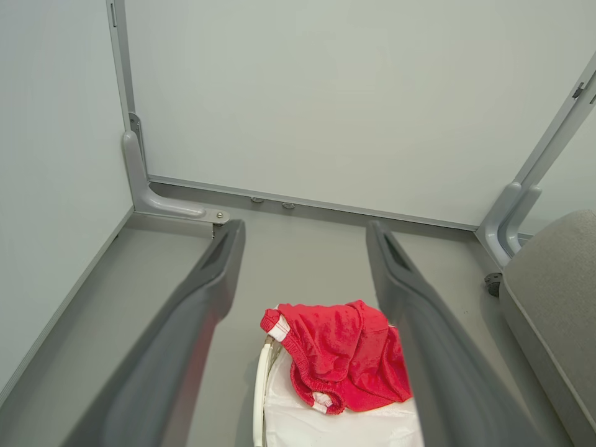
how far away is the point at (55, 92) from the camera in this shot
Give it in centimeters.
Approx. 36.7 centimeters.
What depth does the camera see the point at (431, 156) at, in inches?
Approx. 28.9 inches.
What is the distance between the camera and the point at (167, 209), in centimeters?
Approx. 67.0 centimeters.
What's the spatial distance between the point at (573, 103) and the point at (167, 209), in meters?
Approx. 0.952 meters.
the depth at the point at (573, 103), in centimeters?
Approx. 65.9 centimeters.
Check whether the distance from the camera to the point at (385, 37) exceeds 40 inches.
No.
